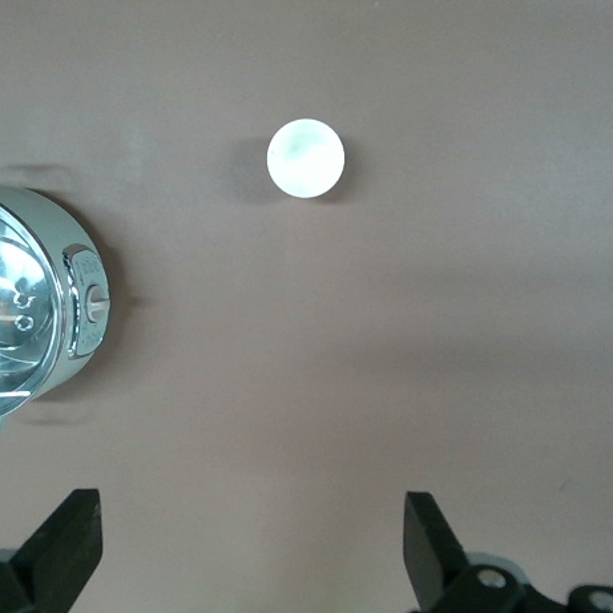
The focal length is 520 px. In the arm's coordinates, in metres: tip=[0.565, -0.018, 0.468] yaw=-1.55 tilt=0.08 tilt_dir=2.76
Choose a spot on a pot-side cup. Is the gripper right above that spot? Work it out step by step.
Pot-side cup: at (306, 158)
Where the gripper would land: (288, 314)
Offset right in the picture ≈ 0.023 m
Offset up in the picture ≈ 0.173 m
Picture right, in the arm's axes = (cos(yaw), sin(yaw)) = (cos(-1.55), sin(-1.55)) = (0.021, -1.000)
Picture up, in the arm's axes = (-sin(yaw), cos(yaw)) = (1.000, 0.021)
Move = offset right × picture right + offset up × picture up = 0.023 × (0.021, -1.000) + 0.173 × (1.000, 0.021) = (0.173, -0.019) m
Target = tip + move = (0.565, -0.018) + (0.173, -0.019) = (0.738, -0.037) m
Length of the move = √(0.173² + (-0.019)²) = 0.174 m
Lined up (within 0.02 m)? 0.174 ≥ 0.02, so no
